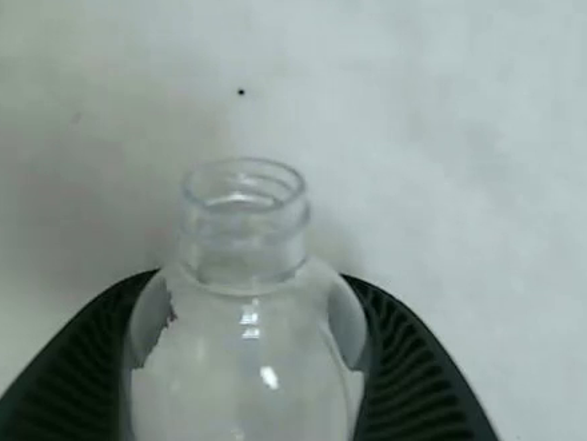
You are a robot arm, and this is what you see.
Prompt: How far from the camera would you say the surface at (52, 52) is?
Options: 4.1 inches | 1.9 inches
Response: 4.1 inches

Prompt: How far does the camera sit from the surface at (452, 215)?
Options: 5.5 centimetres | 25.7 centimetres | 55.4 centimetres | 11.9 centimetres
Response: 11.9 centimetres

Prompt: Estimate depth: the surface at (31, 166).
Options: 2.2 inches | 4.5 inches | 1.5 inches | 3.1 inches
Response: 4.5 inches

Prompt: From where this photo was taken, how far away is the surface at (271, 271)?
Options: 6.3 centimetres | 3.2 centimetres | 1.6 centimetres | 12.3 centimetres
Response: 12.3 centimetres

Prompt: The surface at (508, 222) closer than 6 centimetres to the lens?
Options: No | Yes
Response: No

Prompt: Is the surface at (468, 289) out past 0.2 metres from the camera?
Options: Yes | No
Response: No

